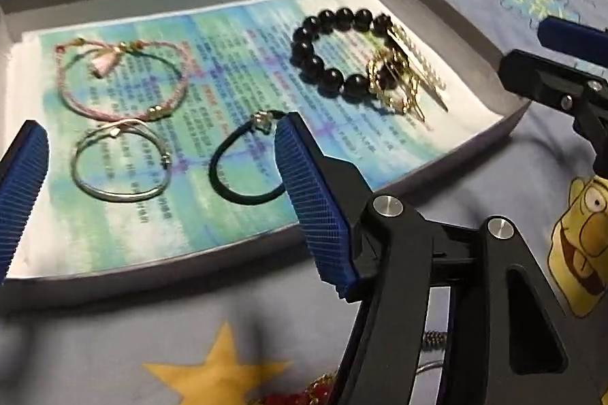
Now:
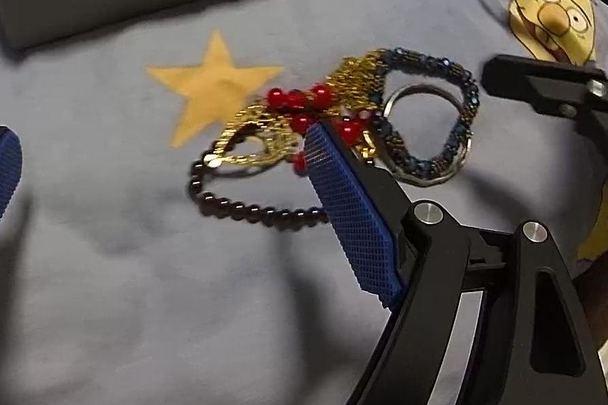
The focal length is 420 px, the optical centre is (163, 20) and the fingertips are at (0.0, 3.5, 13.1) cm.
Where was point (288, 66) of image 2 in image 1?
[298, 360]
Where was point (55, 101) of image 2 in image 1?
[37, 395]
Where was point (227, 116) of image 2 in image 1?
out of view
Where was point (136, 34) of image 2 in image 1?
[137, 322]
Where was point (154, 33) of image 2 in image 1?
[157, 322]
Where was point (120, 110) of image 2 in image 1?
out of view
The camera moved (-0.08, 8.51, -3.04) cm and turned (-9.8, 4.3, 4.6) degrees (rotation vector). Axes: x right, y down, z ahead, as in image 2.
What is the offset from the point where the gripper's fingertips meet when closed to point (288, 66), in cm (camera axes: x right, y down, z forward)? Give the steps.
In image 1: (298, 360)
Lens distortion: too large to triangulate
Depth by eye ~ 16.8 cm
Right of the camera ~ 5.2 cm
Down from the camera ~ 1.9 cm
Offset = (right, down, depth) - fingertips = (5.2, 1.9, 16.8) - (0.0, 3.5, 13.1) = (5.2, -1.6, 3.7) cm
Between the fingers? no
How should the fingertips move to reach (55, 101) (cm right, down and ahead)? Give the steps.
In image 1: (37, 395)
Lens distortion: too large to triangulate
Depth by eye ~ 15.5 cm
Right of the camera ~ -4.2 cm
Down from the camera ~ 3.1 cm
Offset = (right, down, depth) - fingertips = (-4.2, 3.1, 15.5) - (0.0, 3.5, 13.1) = (-4.2, -0.4, 2.4) cm
Between the fingers? no
